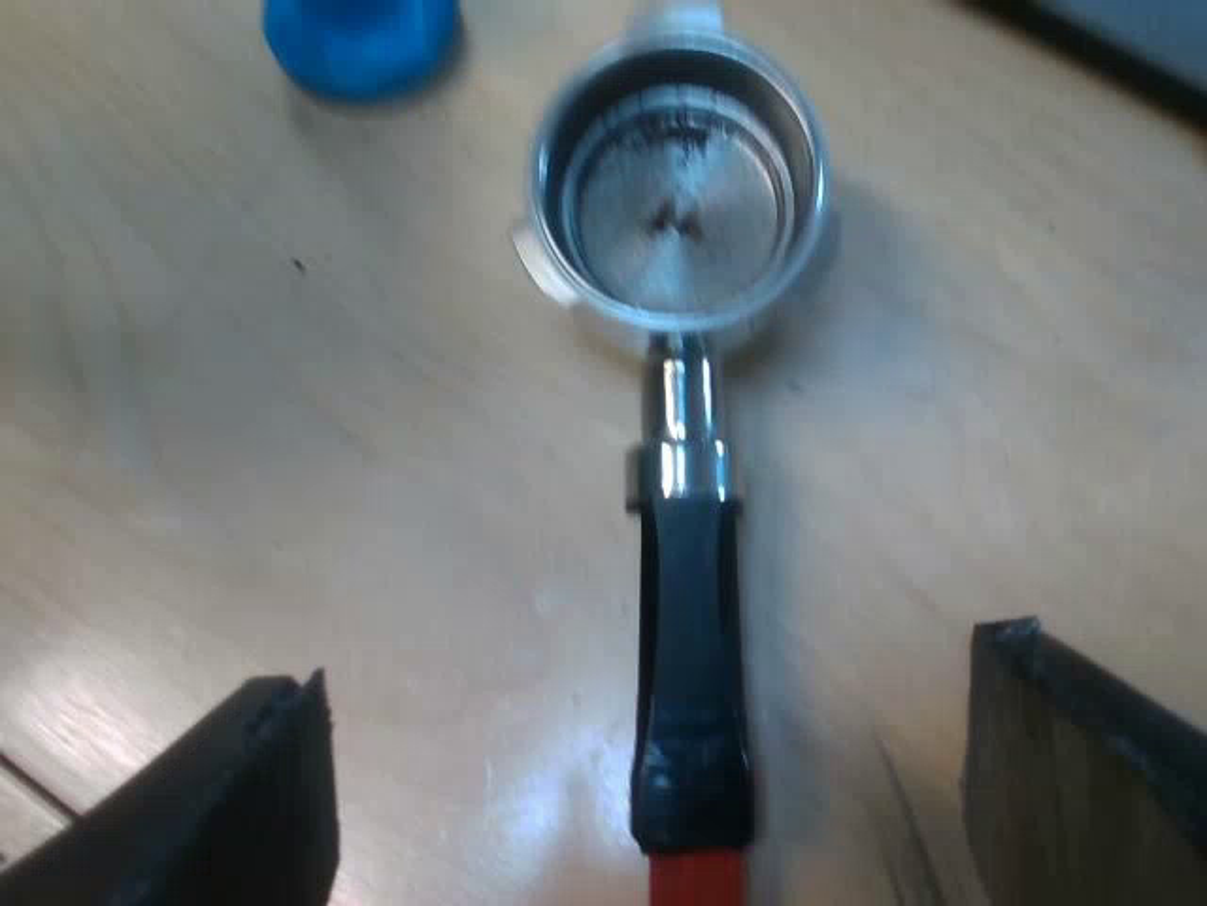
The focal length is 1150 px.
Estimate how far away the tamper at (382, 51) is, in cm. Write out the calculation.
Real size ≈ 4.7 cm
Endpoints: (272, 51), (457, 51)
Size in pixels = 457 − 272 = 185 px
Depth = focal length × real size / size in pixels = 1150 × 4.7 / 185 = 29.2 cm
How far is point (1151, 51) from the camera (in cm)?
26.7
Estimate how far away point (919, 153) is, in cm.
29.4
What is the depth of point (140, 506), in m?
0.284
